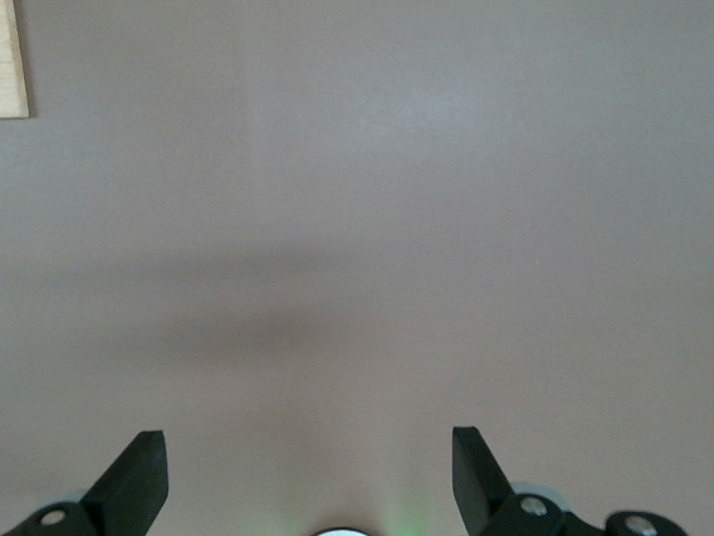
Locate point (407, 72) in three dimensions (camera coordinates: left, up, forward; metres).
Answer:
(-0.063, 0.242, 0.598)

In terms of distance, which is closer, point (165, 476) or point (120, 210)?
point (165, 476)

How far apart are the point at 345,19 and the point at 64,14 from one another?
342 mm

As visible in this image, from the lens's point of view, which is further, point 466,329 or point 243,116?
point 466,329

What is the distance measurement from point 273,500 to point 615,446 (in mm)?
500

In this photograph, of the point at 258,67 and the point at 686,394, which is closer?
the point at 258,67

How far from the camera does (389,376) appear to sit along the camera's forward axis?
0.676 metres

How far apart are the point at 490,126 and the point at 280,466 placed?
21.52 inches

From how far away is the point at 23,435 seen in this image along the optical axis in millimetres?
677

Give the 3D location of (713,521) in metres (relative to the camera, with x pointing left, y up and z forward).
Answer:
(-0.526, -0.374, 0.736)

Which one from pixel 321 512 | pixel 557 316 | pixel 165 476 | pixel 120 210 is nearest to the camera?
pixel 165 476

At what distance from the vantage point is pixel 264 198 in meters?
0.622

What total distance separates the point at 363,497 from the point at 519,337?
323mm

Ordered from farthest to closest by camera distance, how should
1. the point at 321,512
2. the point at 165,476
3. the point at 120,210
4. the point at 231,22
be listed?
the point at 321,512, the point at 120,210, the point at 231,22, the point at 165,476

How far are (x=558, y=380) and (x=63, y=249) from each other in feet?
2.280

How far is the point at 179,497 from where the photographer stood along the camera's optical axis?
2.308 feet

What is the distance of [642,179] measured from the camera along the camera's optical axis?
63.4 cm

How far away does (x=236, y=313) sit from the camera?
2.138 ft

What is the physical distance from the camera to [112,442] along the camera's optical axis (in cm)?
68.3

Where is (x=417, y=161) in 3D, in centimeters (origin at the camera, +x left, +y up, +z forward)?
(-7.7, 13.5, 62.0)

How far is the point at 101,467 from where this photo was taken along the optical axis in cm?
69.1

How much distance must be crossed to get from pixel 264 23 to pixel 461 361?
0.507m

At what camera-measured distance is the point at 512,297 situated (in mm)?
659
